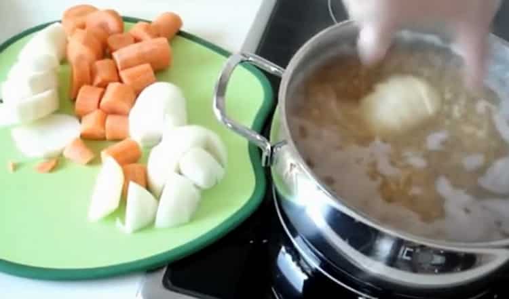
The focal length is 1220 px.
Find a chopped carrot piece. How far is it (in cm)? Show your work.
Position in the image: (144, 54)
Edges: (113, 58), (171, 50)
Span in pixels = sqrt((171 - 113)^2 + (58 - 50)^2) = 59 px
Real span ≈ 5.4 cm
Depth = focal length * real span / span in pixels = 1220 * 5.4 / 59 = 111.7 cm
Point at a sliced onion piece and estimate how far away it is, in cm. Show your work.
Position in the image: (46, 135)
Edges: (15, 144), (79, 126)
Span in pixels = sqrt((79 - 15)^2 + (144 - 126)^2) = 66 px
Real span ≈ 5.8 cm
Depth = focal length * real span / span in pixels = 1220 * 5.8 / 66 = 107.2 cm
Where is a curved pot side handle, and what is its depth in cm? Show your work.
Position in the image: (222, 100)
Edges: (237, 54), (263, 165)
Span in pixels = sqrt((263 - 237)^2 + (165 - 54)^2) = 114 px
Real span ≈ 9.5 cm
Depth = focal length * real span / span in pixels = 1220 * 9.5 / 114 = 101.7 cm
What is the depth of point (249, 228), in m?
1.033
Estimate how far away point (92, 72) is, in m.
1.122
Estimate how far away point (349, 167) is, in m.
0.976
